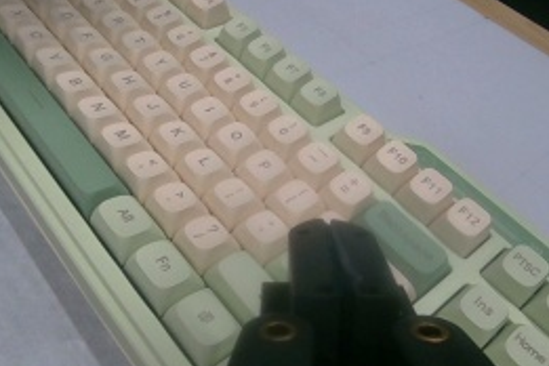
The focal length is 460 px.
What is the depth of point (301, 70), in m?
0.210
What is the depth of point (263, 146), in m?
0.192
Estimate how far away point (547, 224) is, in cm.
24.1
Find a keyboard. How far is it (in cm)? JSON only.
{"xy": [173, 139], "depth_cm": 18.0}
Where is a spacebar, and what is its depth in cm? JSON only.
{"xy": [91, 184], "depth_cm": 16.2}
